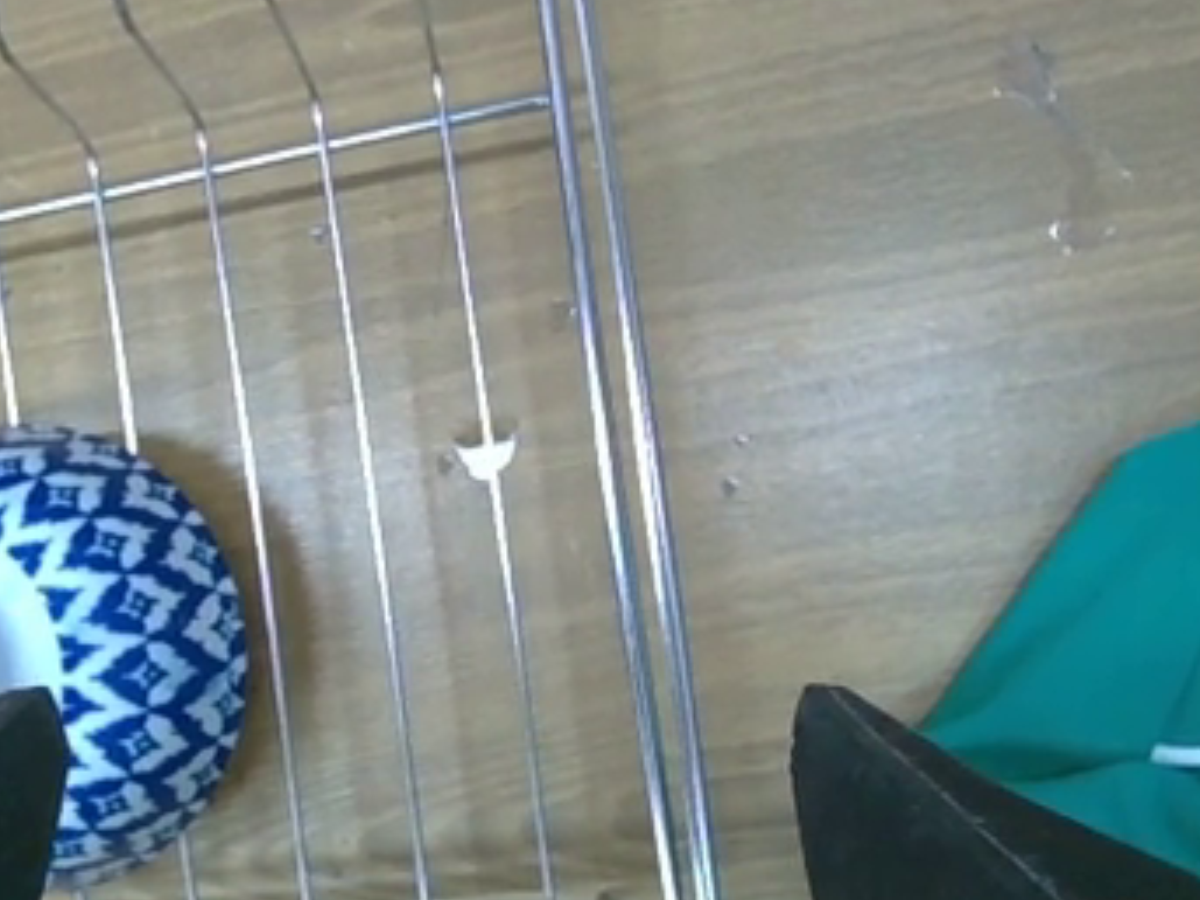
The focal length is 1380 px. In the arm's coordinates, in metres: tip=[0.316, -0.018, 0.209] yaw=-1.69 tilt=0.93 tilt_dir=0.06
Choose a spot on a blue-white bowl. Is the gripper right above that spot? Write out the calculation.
Blue-white bowl: at (22, 558)
Spot straight below the gripper: (630, 649)
Offset right in the picture ≈ -0.122 m
Offset up in the picture ≈ 0.022 m
Picture right, in the arm's axes = (cos(yaw), sin(yaw)) = (cos(-1.69), sin(-1.69)) = (-0.119, -0.993)
Picture up, in the arm's axes = (-sin(yaw), cos(yaw)) = (0.993, -0.119)
Move = offset right · picture right + offset up · picture up = -0.122 · (-0.119, -0.993) + 0.022 · (0.993, -0.119) = (0.036, 0.119) m
Target = tip + move = (0.316, -0.018) + (0.036, 0.119) = (0.352, 0.101) m
Length of the move = √(0.036² + 0.119²) = 0.124 m
Lined up (within 0.02 m)? 0.124 ≥ 0.02, so no
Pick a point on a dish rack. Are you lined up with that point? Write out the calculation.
Dish rack: at (169, 113)
Spot straight below the gripper: (630, 649)
Offset right in the picture ≈ -0.121 m
Offset up in the picture ≈ 0.142 m
Picture right, in the arm's axes = (cos(yaw), sin(yaw)) = (cos(-1.69), sin(-1.69)) = (-0.119, -0.993)
Picture up, in the arm's axes = (-sin(yaw), cos(yaw)) = (0.993, -0.119)
Move = offset right · picture right + offset up · picture up = -0.121 · (-0.119, -0.993) + 0.142 · (0.993, -0.119) = (0.155, 0.103) m
Target = tip + move = (0.316, -0.018) + (0.155, 0.103) = (0.471, 0.085) m
Length of the move = √(0.155² + 0.103²) = 0.186 m
Lined up (within 0.02 m)? 0.186 ≥ 0.02, so no
